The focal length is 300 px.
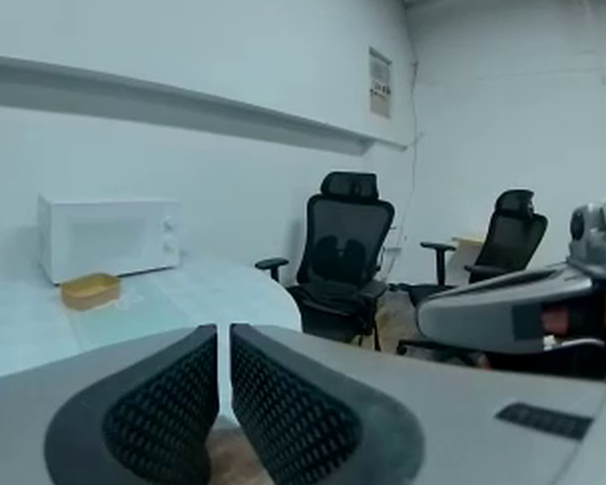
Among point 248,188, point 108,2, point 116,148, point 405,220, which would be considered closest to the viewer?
point 108,2

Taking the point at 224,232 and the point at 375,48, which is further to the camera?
the point at 375,48

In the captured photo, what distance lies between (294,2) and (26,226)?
1.887m

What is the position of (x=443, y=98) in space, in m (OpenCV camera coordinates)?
(1.449, -1.332, 2.768)

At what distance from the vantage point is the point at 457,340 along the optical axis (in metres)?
0.178

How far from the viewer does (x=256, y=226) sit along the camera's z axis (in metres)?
1.802

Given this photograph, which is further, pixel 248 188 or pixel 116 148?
pixel 248 188

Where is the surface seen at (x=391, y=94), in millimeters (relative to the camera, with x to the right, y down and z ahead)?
(860, -1292, 2578)

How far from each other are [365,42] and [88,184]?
2.289m

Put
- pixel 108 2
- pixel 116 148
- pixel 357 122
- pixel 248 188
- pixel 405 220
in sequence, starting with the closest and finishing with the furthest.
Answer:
pixel 108 2, pixel 116 148, pixel 248 188, pixel 357 122, pixel 405 220

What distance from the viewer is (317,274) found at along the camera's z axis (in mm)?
1832

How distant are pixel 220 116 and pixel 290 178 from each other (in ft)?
2.169

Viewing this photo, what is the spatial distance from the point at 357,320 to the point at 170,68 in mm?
1446

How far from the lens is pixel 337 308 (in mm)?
1569

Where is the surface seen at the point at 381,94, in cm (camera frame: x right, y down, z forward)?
(73.2, -123.4, 245.7)

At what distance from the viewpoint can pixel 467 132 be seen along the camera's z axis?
2.702 metres

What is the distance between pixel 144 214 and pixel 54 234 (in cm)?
29.4

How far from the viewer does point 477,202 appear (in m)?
2.739

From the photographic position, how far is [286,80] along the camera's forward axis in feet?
5.085

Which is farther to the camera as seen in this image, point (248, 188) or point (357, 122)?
point (357, 122)

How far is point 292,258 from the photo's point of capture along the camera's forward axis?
213.2 cm

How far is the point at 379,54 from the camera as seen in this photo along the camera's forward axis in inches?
92.23

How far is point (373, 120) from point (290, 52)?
1.046m
